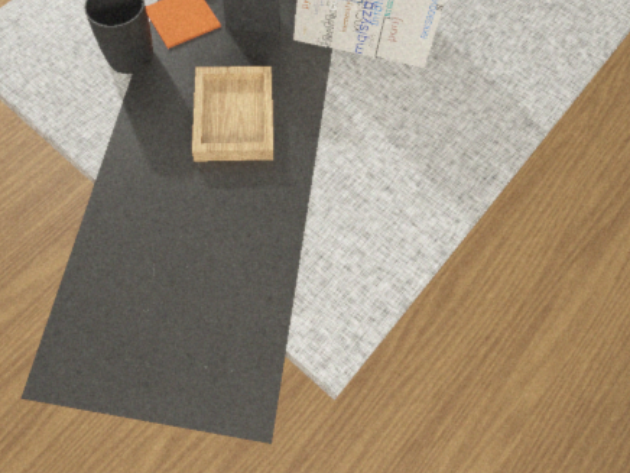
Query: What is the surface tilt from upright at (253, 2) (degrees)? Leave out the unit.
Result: 0
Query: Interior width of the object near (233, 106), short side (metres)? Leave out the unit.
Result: 0.067
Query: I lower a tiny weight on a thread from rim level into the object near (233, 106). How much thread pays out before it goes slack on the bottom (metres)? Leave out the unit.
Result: 0.012
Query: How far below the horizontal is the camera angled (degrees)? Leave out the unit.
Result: 67
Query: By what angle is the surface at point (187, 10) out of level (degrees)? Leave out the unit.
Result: 0
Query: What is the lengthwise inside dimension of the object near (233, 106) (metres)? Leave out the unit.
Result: 0.092
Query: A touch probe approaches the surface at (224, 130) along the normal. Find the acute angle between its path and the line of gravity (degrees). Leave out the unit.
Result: 0
